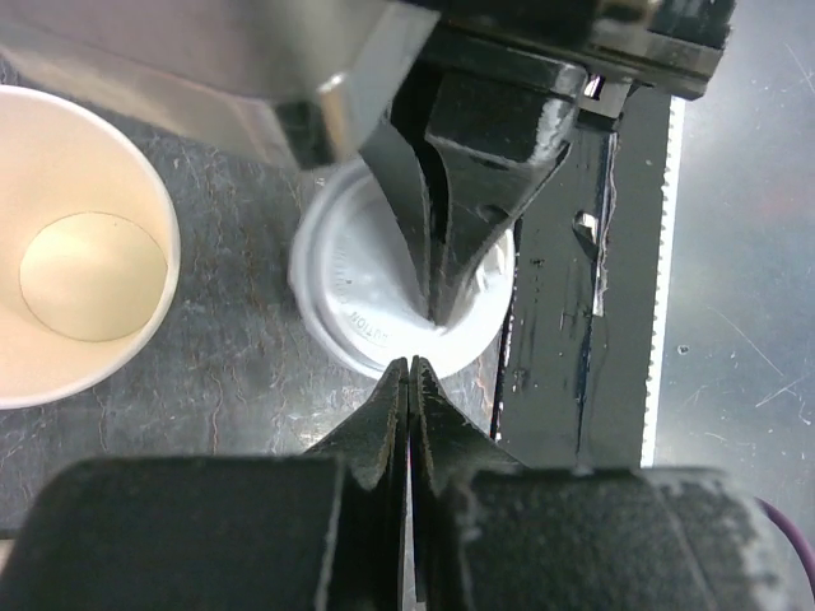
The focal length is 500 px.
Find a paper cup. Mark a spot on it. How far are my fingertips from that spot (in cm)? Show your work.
Where the fingertips would meet: at (409, 369), depth ≈ 14.9 cm
Paper cup: at (89, 225), depth ≈ 23.1 cm
Ahead = object depth − fingertip depth = 23.1 − 14.9 = 8.2 cm
Right of the fingertips ≈ -15.0 cm
Down from the fingertips ≈ -5.7 cm
Distance = √(ahead² + right² + down²) = √(8.2² + (-15.0)² + (-5.7)²) = 18.0 cm
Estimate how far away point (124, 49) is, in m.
0.04
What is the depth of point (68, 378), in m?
0.15
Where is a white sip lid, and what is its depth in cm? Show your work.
Location: (352, 274)
Edge pixels: (295, 236), (497, 331)
Span in pixels = √((497 − 295)² + (331 − 236)²) = 223 px
Real span ≈ 8.6 cm
Distance from the camera = focal length × real span ÷ span in pixels = 500 × 8.6 ÷ 223 = 19.3 cm
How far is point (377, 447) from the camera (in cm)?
8.4
